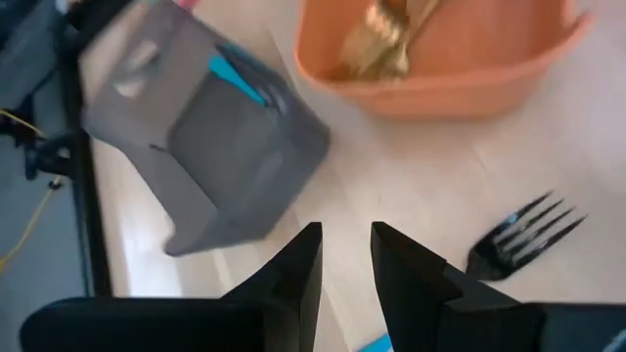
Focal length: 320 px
Robot, how far up or down in your own frame do you need to shift to line up with the blue-handled utensil seen at (x=238, y=79) (centimeters)? A rough figure will do. 4 centimetres up
Work out how far left or right the blue-handled utensil seen at (x=238, y=79) is from the claw. Report lengths in centimeters. A rough figure will do. 9 centimetres left
Compute the x-y correction (tool frame, no approach) needed to point the gripper at the silver-tined fork seen at (x=524, y=235). Report lengths in centimeters. A rough figure will do. 11 centimetres right / 4 centimetres down
With 3 centimetres more along my pointing direction, would I still be short of the silver-tined fork seen at (x=524, y=235)? Reply YES or NO. YES
Depth to the blue-handled utensil seen at (x=238, y=79), please. Report lengths in centimeters. A rough figure will do. 31 centimetres
